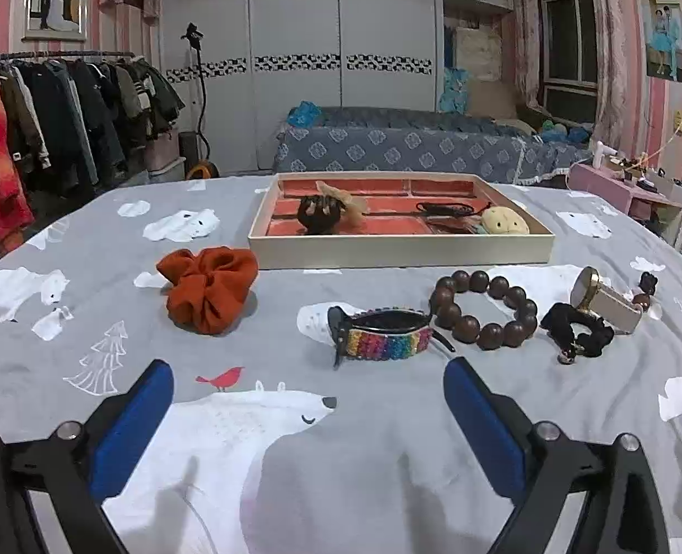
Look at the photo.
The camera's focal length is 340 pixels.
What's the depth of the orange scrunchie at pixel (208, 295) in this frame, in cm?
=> 22.9cm
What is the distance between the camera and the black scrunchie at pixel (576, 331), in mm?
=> 236mm
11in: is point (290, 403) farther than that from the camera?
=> no
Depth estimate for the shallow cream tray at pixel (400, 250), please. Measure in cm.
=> 32.0cm
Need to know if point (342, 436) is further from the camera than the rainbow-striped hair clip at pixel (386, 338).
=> no
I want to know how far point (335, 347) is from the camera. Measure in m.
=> 0.229m
